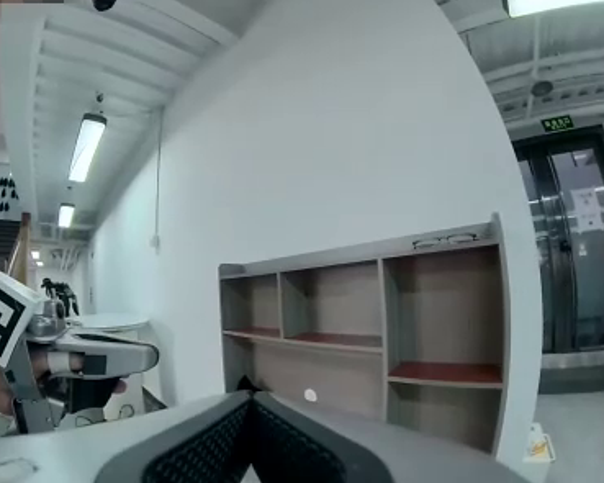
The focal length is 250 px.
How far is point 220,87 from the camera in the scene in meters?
1.306

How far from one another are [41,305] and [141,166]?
95.72 inches

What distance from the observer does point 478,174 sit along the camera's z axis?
559 mm

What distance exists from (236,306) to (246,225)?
0.349 metres

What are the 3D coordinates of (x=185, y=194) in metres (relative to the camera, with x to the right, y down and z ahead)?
(-0.700, -0.306, 1.403)

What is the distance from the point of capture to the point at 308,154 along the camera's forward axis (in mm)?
875

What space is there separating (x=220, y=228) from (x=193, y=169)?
0.502 m

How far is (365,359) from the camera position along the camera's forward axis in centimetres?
66.9

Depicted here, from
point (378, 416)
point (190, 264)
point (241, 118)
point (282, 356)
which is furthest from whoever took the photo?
point (190, 264)

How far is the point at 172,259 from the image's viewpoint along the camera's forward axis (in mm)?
1436

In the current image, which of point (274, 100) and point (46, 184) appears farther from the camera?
point (46, 184)

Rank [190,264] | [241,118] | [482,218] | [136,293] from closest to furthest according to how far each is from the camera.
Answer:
[482,218], [241,118], [190,264], [136,293]

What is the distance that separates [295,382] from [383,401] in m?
0.390

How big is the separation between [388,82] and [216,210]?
2.969 ft

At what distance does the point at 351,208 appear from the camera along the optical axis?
2.485ft

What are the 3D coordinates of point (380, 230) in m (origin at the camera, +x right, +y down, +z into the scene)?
(0.221, -0.034, 0.697)

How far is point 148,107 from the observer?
1.867 metres

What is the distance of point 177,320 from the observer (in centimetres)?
134.3

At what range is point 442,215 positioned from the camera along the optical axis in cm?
60.4

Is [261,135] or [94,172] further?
[94,172]

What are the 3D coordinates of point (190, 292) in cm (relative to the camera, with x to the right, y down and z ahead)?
(-62.1, 27.9, 126.7)

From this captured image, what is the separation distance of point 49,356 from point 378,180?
77.8cm

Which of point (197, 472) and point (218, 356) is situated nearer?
point (197, 472)
